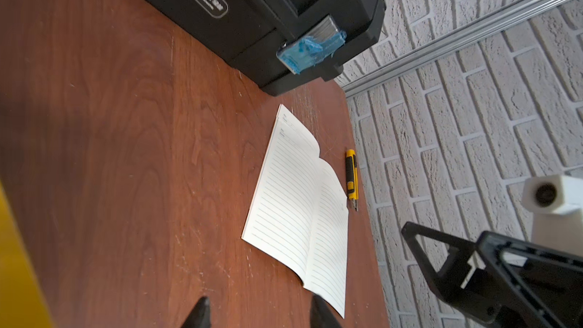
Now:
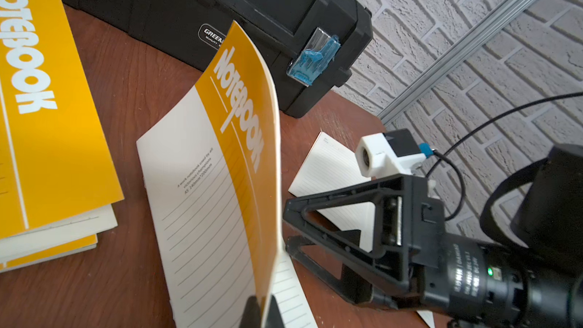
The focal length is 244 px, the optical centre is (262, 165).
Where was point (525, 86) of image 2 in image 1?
[471, 107]
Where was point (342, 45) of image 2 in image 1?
[346, 43]
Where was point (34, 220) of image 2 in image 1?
out of view
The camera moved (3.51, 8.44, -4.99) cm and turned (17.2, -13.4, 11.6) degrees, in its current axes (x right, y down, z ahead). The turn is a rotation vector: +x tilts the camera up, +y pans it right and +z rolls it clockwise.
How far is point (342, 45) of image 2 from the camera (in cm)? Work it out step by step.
Same point in image 1: (346, 43)
Lens distortion: small, but non-square pixels can throw off triangulation
Depth ≈ 33.9 cm
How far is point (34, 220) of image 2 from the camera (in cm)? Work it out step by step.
Same point in image 1: out of view, so can't triangulate
Depth ≈ 12.0 cm
